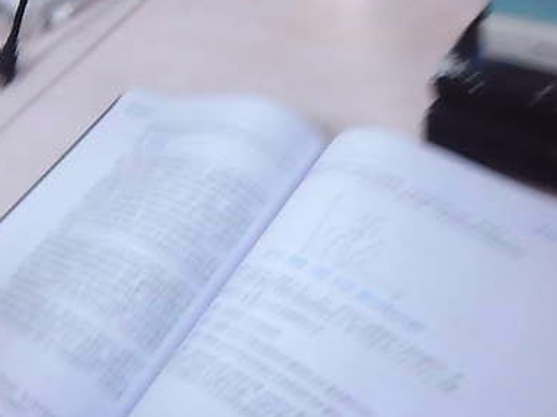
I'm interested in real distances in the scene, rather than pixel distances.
straight-line distance the spot at (50, 156) to the spot at (47, 297): 16.3 centimetres
the spot at (275, 182) distance from lens: 38.1 centimetres
the spot at (50, 156) depth value: 48.4 centimetres
the spot at (399, 227) camera distance: 33.6 centimetres
shallower of the spot at (47, 297) and the spot at (400, 384): The spot at (400, 384)
point-to-point distance the spot at (275, 182)–the spot at (457, 215): 10.2 centimetres
the spot at (400, 384) ↔ the spot at (399, 227) distance: 8.1 centimetres
